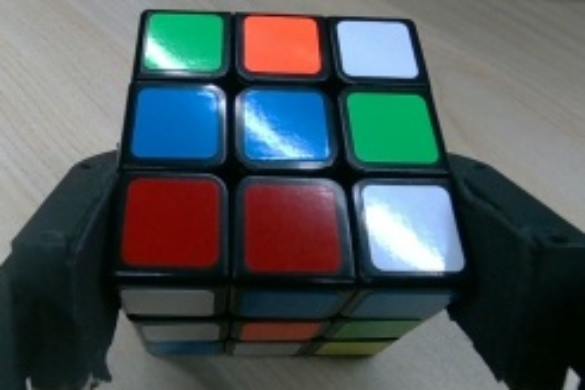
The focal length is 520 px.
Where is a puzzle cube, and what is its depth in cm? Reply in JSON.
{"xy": [288, 258], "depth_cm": 7.4}
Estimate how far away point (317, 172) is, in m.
0.082
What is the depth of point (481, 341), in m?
0.075
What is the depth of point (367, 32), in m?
0.098
